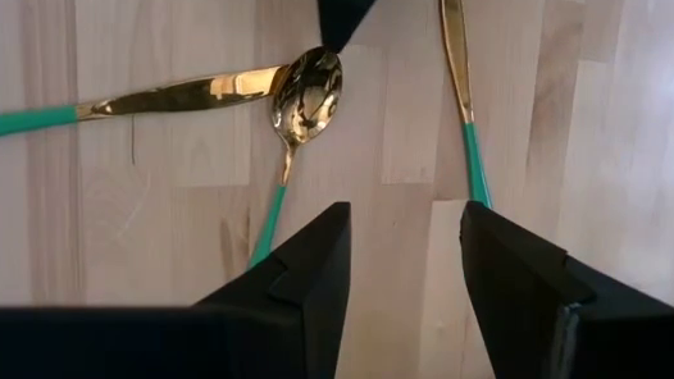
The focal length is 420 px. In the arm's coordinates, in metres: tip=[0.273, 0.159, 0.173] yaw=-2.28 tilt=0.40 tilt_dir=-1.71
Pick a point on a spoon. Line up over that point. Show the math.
Spoon: pixel (304, 99)
Where the gripper would land: (296, 140)
Gap right in the image ≈ 0.006 m
Gap up in the image ≈ 0.027 m
Image right, in the arm's axes = (cos(yaw), sin(yaw)) = (cos(-2.28), sin(-2.28)) = (-0.651, -0.759)
Image up, in the arm's axes = (-sin(yaw), cos(yaw)) = (0.759, -0.651)
Move = gap right × image right + gap up × image up = 0.006 × (-0.651, -0.759) + 0.027 × (0.759, -0.651) = (0.017, -0.022) m
Goal = tip + move = (0.273, 0.159) + (0.017, -0.022) = (0.290, 0.137) m
Length of the move = √(0.017² + (-0.022)²) = 0.028 m
Lined up to begin with (within 0.02 m)? 0.028 ≥ 0.02, so no
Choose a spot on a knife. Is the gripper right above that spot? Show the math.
Knife: pixel (181, 94)
Where the gripper would land: (296, 140)
Gap right in the image ≈ -0.069 m
Gap up in the image ≈ 0.031 m
Image right, in the arm's axes = (cos(yaw), sin(yaw)) = (cos(-2.28), sin(-2.28)) = (-0.651, -0.759)
Image up, in the arm's axes = (-sin(yaw), cos(yaw)) = (0.759, -0.651)
Move = gap right × image right + gap up × image up = -0.069 × (-0.651, -0.759) + 0.031 × (0.759, -0.651) = (0.068, 0.032) m
Goal = tip + move = (0.273, 0.159) + (0.068, 0.032) = (0.341, 0.191) m
Length of the move = √(0.068² + 0.032²) = 0.075 m
Lined up (within 0.02 m)? 0.075 ≥ 0.02, so no
